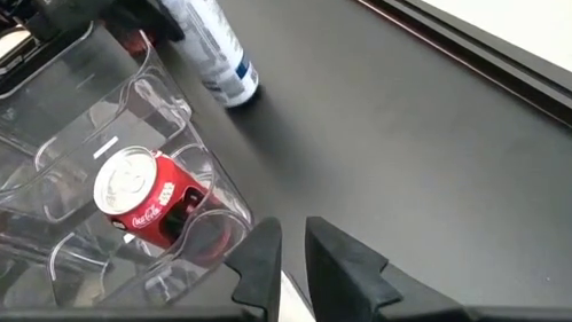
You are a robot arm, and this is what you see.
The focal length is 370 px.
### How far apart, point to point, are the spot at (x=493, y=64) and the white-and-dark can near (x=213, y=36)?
25.5 cm

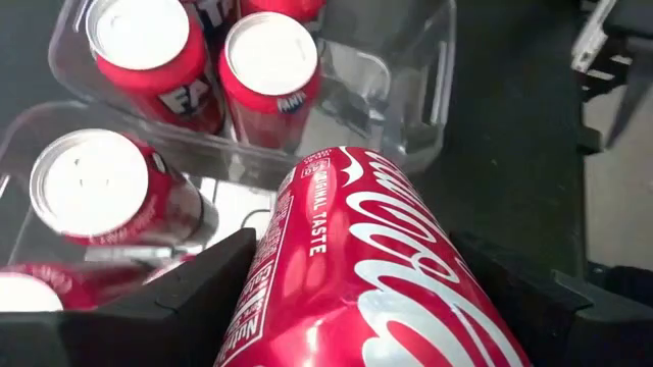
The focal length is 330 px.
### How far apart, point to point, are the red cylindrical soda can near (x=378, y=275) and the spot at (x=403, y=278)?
0.5 cm

